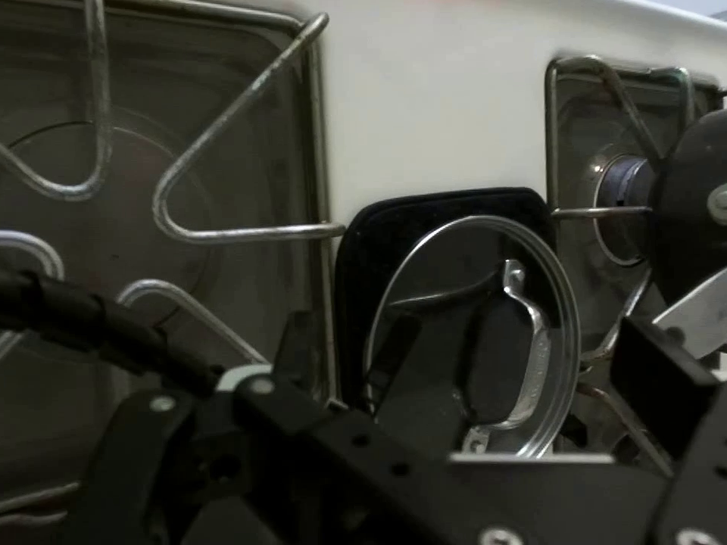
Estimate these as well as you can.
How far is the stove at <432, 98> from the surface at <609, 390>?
9.8 inches.
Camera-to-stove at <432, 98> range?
12.8 inches.
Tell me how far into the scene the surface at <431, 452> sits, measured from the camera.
12.5 inches.
